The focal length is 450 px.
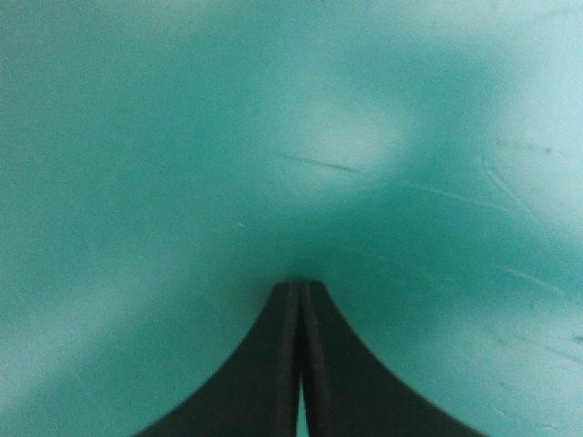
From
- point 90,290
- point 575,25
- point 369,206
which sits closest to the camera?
point 575,25

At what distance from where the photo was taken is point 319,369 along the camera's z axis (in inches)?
3.10

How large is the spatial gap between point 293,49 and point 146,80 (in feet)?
0.129

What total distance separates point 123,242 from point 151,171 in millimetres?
24

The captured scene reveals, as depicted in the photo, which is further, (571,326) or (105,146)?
(105,146)

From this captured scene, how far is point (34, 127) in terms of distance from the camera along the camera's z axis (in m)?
0.127

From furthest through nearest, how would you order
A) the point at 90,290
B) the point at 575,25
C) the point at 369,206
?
1. the point at 90,290
2. the point at 369,206
3. the point at 575,25

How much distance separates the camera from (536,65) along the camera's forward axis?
90 mm

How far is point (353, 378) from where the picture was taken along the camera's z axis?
0.075 m

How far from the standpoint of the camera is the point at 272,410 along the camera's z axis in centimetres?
6.6

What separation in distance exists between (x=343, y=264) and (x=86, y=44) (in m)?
0.087

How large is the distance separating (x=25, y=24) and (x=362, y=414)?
4.89 inches

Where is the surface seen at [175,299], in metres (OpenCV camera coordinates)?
(-0.033, 0.029, 0.129)

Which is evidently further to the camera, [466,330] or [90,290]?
[90,290]

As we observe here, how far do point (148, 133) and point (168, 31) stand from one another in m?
0.026

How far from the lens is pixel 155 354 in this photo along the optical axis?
136 millimetres

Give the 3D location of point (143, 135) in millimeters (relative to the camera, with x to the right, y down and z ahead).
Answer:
(-39, -16, 119)

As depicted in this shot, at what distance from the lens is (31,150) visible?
13.0cm

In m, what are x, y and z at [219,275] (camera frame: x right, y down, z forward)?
(-0.019, 0.021, 0.123)

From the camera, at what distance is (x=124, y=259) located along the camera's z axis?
0.131 m

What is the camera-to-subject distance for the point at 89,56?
11.7cm

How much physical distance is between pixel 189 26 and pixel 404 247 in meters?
0.073

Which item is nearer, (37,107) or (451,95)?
(451,95)
